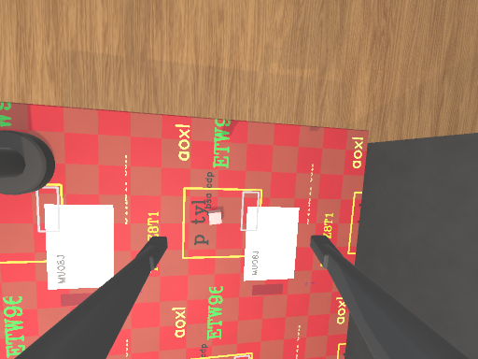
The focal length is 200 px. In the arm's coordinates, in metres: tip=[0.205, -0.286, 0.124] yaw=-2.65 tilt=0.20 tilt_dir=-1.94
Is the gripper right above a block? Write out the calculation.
Block: at (215, 217)
Going straight down, the gripper lands at: (220, 191)
Offset right in the picture ≈ -0.010 m
Offset up in the picture ≈ -0.039 m
Picture right, in the arm's axes = (cos(yaw), sin(yaw)) = (cos(-2.65), sin(-2.65)) = (-0.882, -0.472)
Picture up, in the arm's axes = (-sin(yaw), cos(yaw)) = (0.472, -0.882)
Move = offset right · picture right + offset up · picture up = -0.010 · (-0.882, -0.472) + (-0.039) · (0.472, -0.882) = (-0.010, 0.039) m
Goal = tip + move = (0.205, -0.286) + (-0.010, 0.039) = (0.195, -0.247) m
Distance to move = √((-0.010)² + 0.039²) = 0.040 m
Lined up (within 0.02 m)? 0.040 ≥ 0.02, so no
